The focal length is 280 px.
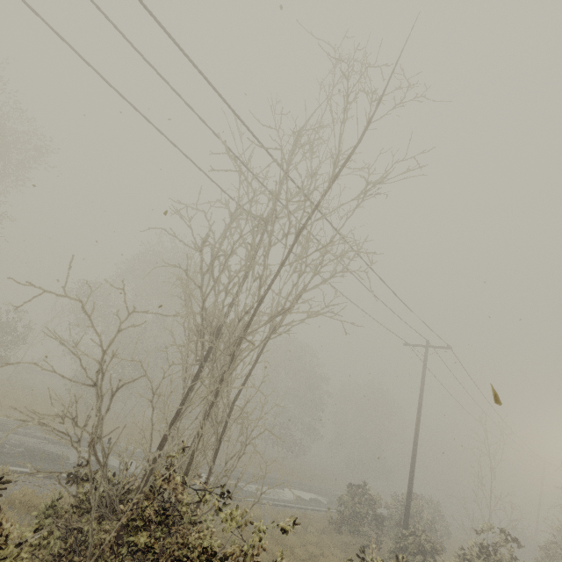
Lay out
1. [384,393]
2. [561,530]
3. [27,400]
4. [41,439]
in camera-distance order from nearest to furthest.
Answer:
[41,439], [561,530], [27,400], [384,393]

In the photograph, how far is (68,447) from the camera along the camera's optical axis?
549 inches

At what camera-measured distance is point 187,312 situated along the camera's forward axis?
1082cm

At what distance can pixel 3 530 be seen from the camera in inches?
163

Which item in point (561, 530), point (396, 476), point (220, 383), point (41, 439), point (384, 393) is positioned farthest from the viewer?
point (396, 476)

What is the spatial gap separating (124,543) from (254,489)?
15.9 metres

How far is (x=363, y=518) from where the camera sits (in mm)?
17125

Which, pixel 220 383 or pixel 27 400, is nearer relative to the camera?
pixel 220 383

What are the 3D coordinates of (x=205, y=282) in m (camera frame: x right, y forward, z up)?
(-8.05, 30.14, -0.14)

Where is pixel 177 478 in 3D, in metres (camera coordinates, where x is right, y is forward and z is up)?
(-1.60, 4.35, -3.05)

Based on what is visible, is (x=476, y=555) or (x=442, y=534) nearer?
(x=476, y=555)

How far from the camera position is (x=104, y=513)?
5855 millimetres

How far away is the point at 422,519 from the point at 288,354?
2384 centimetres

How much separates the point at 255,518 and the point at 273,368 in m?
23.0

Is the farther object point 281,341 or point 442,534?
point 281,341
